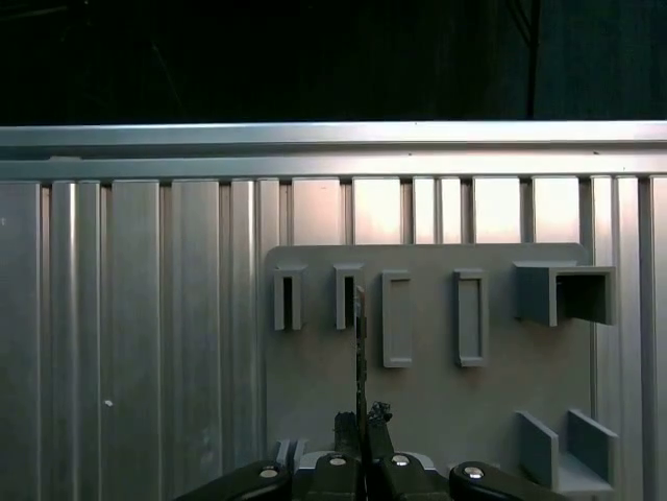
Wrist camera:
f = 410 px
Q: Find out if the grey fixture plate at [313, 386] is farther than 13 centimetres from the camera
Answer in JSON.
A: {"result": true}
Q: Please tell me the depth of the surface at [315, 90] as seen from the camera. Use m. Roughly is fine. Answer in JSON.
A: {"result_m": 1.07}
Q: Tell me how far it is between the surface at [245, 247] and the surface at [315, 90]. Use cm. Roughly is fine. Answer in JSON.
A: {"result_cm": 91}
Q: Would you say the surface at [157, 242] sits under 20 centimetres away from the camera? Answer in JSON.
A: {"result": false}
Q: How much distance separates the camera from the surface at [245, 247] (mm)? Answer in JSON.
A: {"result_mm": 267}
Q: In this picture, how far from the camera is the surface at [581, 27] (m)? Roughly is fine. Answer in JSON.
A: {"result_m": 1.10}
